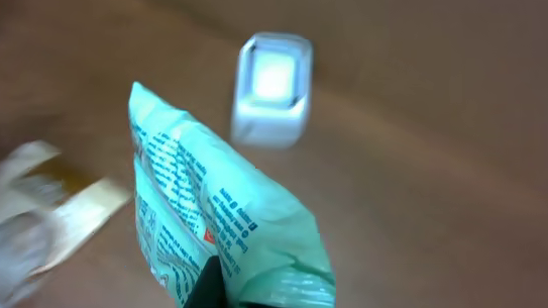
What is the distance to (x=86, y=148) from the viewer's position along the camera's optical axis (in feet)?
1.375

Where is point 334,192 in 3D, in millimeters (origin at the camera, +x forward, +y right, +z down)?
(454, 82, 52)

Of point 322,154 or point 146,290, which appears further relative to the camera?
point 322,154

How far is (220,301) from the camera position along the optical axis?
71mm

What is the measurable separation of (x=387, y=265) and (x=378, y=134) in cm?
19.4

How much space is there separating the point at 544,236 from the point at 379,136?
0.260 meters

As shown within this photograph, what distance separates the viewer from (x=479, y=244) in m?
0.455

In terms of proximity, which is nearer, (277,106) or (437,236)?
(277,106)

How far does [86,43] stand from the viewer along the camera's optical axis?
0.500m

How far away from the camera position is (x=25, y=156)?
0.396m

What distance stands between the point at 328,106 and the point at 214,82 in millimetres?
183

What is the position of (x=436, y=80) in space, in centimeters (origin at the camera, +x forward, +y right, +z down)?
(43.3, 20.8, -9.5)

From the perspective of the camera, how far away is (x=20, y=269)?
32.0cm

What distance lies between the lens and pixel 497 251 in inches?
17.90

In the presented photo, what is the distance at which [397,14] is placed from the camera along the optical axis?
1.280 feet

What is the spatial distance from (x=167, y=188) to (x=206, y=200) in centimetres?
2.4

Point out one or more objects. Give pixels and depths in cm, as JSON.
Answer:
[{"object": "scanner", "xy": [275, 87], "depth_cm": 42.3}, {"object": "packet", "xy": [226, 228], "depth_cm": 8.4}]

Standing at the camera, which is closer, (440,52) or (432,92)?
(440,52)
